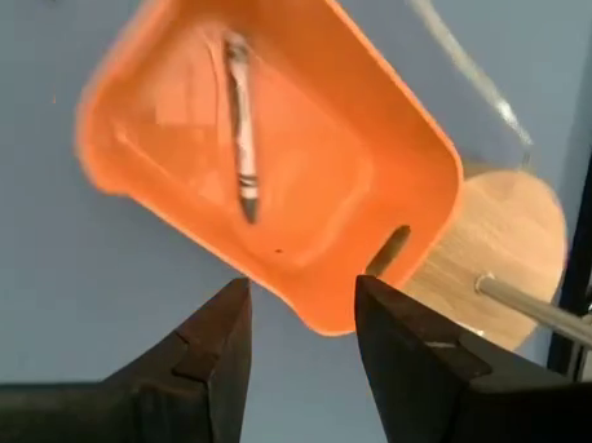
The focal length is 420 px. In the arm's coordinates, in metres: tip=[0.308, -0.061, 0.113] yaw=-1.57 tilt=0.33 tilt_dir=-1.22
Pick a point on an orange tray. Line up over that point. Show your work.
Orange tray: at (263, 168)
Where the gripper would land: (217, 217)
Gap right in the picture ≈ 0.026 m
Gap up in the picture ≈ 0.024 m
Picture right, in the arm's axes = (cos(yaw), sin(yaw)) = (cos(-1.57), sin(-1.57)) = (0.001, -1.000)
Picture up, in the arm's axes = (-sin(yaw), cos(yaw)) = (1.000, 0.001)
Move = gap right × picture right + gap up × picture up = 0.026 × (0.001, -1.000) + 0.024 × (1.000, 0.001) = (0.024, -0.026) m
Target = tip + move = (0.308, -0.061) + (0.024, -0.026) = (0.332, -0.087) m
Distance to move = √(0.024² + (-0.026)²) = 0.035 m
Already lined up (within 0.02 m)? 0.035 ≥ 0.02, so no
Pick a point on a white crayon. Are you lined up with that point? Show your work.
White crayon: at (241, 129)
Where the gripper would land: (217, 217)
Gap right in the picture ≈ 0.013 m
Gap up in the picture ≈ 0.043 m
Picture right, in the arm's axes = (cos(yaw), sin(yaw)) = (cos(-1.57), sin(-1.57)) = (0.001, -1.000)
Picture up, in the arm's axes = (-sin(yaw), cos(yaw)) = (1.000, 0.001)
Move = gap right × picture right + gap up × picture up = 0.013 × (0.001, -1.000) + 0.043 × (1.000, 0.001) = (0.043, -0.013) m
Target = tip + move = (0.308, -0.061) + (0.043, -0.013) = (0.351, -0.074) m
Distance to move = √(0.043² + (-0.013)²) = 0.045 m
Lined up (within 0.02 m)? 0.045 ≥ 0.02, so no
